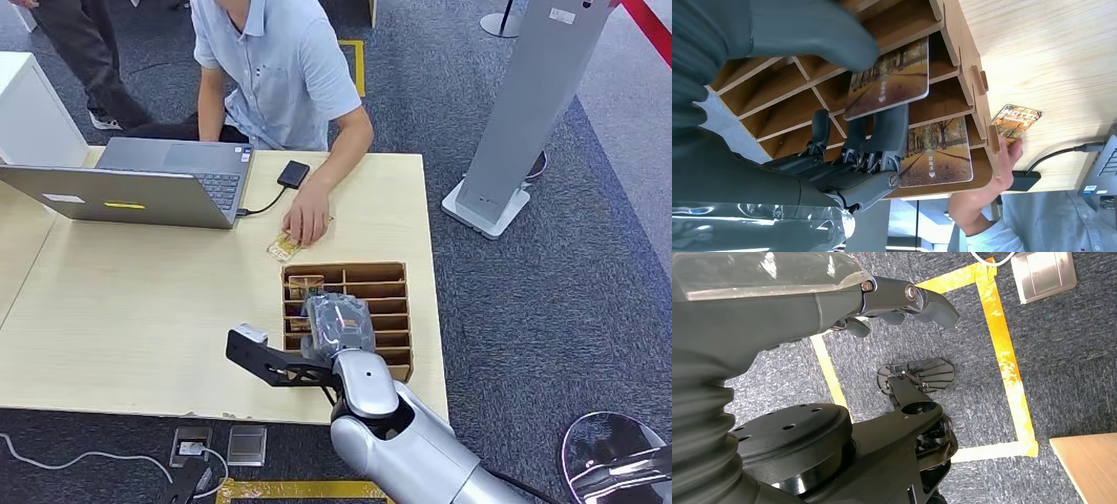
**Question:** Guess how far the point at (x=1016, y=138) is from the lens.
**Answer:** about 30.9 cm

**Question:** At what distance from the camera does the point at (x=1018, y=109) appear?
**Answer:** about 27.0 cm

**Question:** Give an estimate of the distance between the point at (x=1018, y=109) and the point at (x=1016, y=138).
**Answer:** about 5.7 cm

